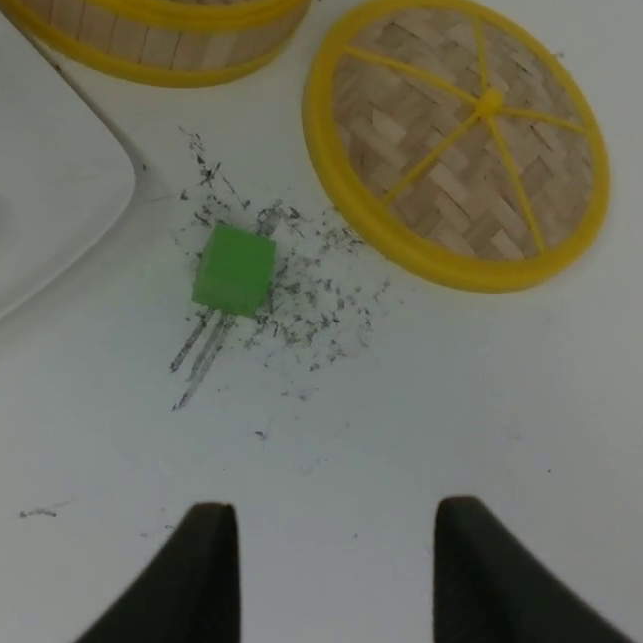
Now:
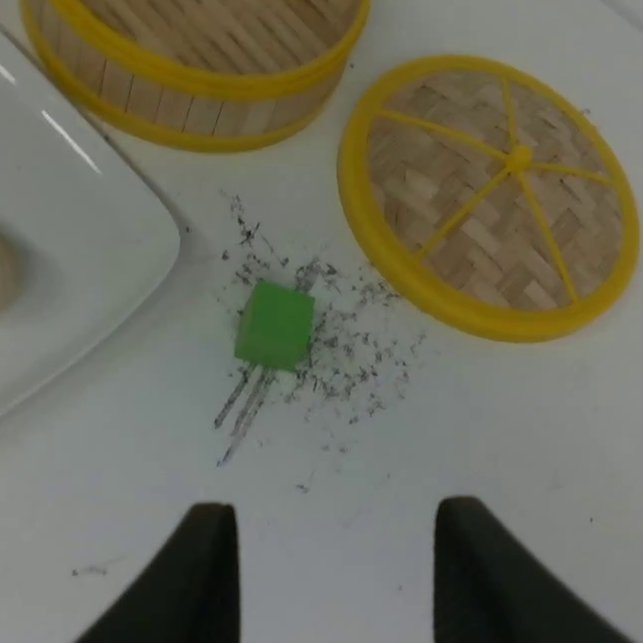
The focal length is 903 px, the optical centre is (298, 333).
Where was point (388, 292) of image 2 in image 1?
[353, 237]
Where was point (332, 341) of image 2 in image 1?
[294, 287]
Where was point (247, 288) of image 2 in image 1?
[206, 229]
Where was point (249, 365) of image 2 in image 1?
[207, 309]
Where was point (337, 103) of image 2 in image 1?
[304, 39]
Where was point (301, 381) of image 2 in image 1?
[260, 327]
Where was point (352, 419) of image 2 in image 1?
[313, 367]
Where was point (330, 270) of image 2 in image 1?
[293, 213]
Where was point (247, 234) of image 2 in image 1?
[206, 173]
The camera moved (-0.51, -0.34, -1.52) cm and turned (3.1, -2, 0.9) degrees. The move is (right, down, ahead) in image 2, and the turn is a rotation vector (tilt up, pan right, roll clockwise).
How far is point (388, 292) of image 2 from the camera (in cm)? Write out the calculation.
Same point in image 1: (353, 237)
Lens distortion: small
Corrected for the turn = (353, 237) rotated by (-3.1, 2, -0.9) degrees = (383, 285)
Shift in y = 285 - 292 = -7 px, too small to triangulate
Depth ≈ 58.3 cm
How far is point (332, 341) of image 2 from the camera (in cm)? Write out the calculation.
Same point in image 1: (294, 287)
Lens distortion: small
Corrected for the turn = (294, 287) rotated by (-3.1, 2, -0.9) degrees = (325, 336)
Shift in x = 325 - 332 = -7 px, too small to triangulate
Depth ≈ 55.5 cm
